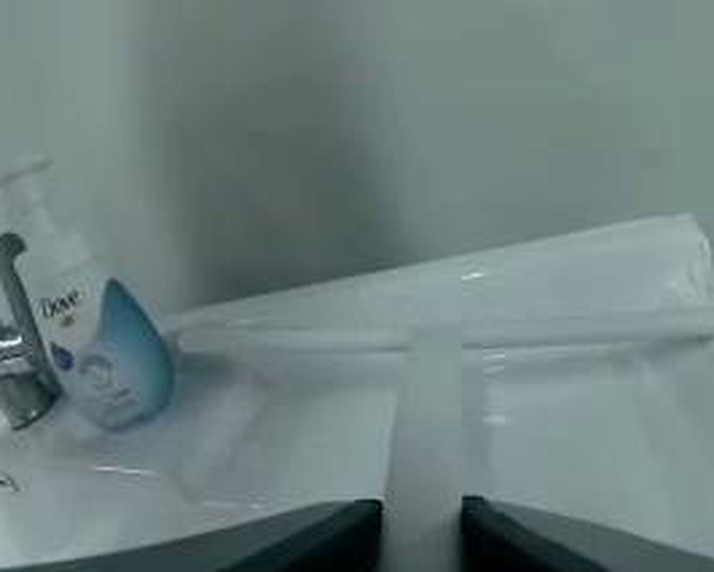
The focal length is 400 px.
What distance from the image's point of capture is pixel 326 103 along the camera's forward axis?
316 mm

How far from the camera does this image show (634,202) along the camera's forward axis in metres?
0.272

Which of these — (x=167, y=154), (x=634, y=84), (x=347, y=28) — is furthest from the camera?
(x=167, y=154)

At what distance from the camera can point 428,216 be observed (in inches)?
13.01

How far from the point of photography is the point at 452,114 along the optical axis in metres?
0.291

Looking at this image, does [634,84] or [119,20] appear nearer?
[634,84]

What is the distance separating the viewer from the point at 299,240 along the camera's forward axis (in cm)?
37.4

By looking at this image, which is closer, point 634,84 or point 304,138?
point 634,84

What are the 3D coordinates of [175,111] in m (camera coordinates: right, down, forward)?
(-0.172, -0.162, 0.357)

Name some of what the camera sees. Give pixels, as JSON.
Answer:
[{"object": "squeegee", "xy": [428, 417]}]

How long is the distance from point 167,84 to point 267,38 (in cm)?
11.0

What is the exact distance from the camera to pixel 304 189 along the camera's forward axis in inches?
13.87

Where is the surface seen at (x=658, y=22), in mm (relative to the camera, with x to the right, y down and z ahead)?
(212, -197, 216)

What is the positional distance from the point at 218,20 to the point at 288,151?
0.132m

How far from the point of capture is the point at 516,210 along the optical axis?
0.306 m

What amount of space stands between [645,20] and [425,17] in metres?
0.164

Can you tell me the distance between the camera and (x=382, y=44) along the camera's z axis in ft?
0.935

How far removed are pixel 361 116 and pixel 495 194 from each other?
4.88 inches
